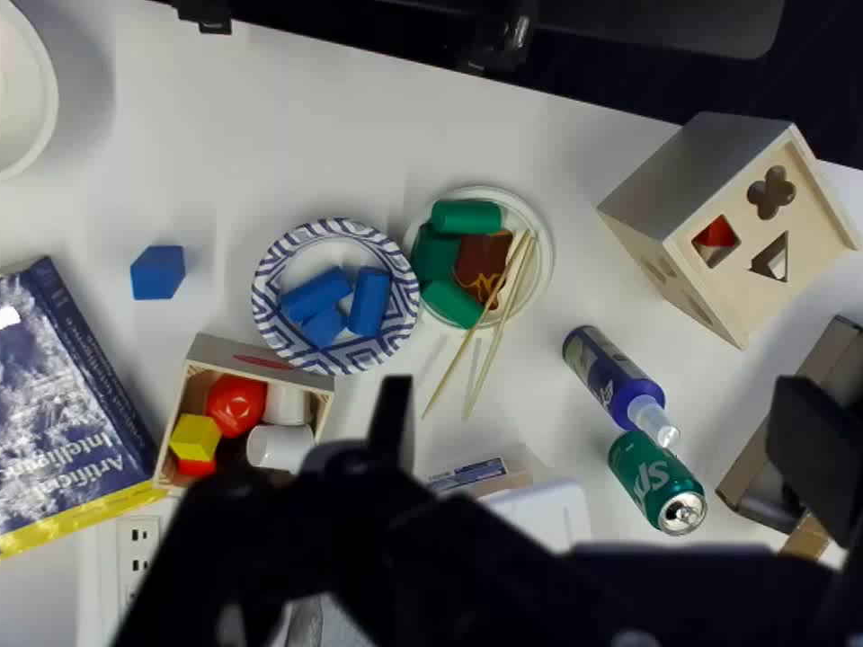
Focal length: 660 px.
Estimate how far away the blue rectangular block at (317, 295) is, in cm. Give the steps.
True size ≈ 6.5 cm
Edges: (285, 314), (347, 279)
Size in the image = √((347 - 285)² + (314 - 279)²) = 71 px
Distance = focal length · true size / size in the image = 660 · 6.5 / 71 = 60.4 cm
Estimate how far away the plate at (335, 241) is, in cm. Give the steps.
True size ≈ 15.0 cm
Edges: (262, 334), (408, 260)
Size in the image = √((408 - 262)² + (334 - 260)²) = 164 px
Distance = focal length · true size / size in the image = 660 · 15.0 / 164 = 60.4 cm
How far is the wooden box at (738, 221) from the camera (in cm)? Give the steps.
True size ≈ 18.4 cm
Edges: (669, 141), (799, 292)
Size in the image = √((799 - 669)² + (292 - 141)²) = 199 px
Distance = focal length · true size / size in the image = 660 · 18.4 / 199 = 61.0 cm
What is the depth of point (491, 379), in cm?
70.0
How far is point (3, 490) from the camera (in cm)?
59.6
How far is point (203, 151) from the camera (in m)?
0.57
